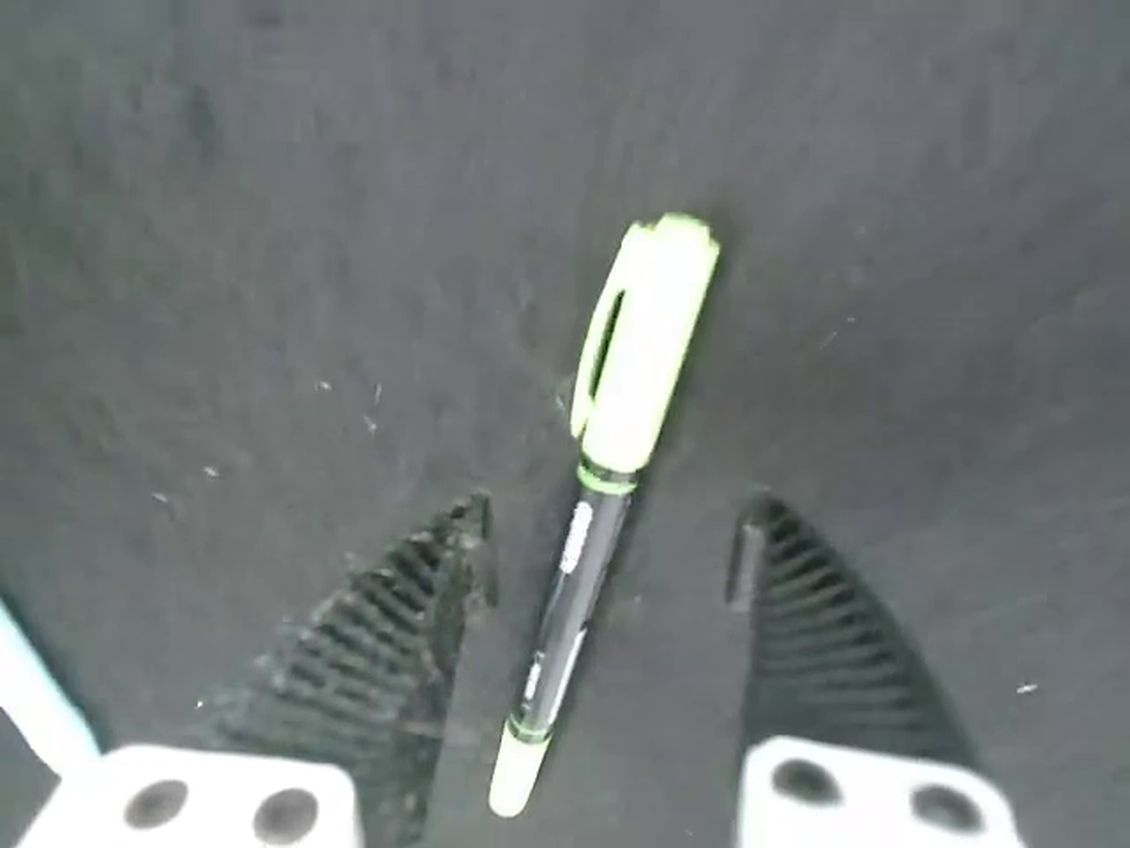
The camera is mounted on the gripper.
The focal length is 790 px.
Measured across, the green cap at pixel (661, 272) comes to 17 mm.
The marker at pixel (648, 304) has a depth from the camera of 123 mm.
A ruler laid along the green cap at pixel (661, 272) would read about 44 mm.
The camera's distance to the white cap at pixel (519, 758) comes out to 177 mm.
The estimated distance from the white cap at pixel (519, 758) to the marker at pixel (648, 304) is 110 mm.
